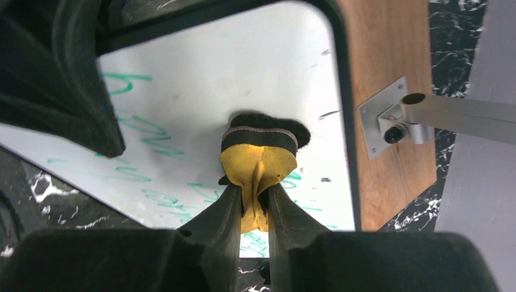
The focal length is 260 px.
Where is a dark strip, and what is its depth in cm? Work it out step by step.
Location: (274, 139)
Edge pixels: (223, 139), (296, 145)
Size in pixels = √((296 - 223)² + (145 - 139)²) = 73 px
Actual size ≈ 3.4 cm
Depth = focal length · actual size / size in pixels = 260 · 3.4 / 73 = 12.1 cm
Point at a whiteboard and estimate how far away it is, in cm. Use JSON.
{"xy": [251, 61], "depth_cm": 10.2}
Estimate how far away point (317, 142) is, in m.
0.136
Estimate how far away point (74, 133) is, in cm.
13.0
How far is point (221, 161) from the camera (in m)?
0.120
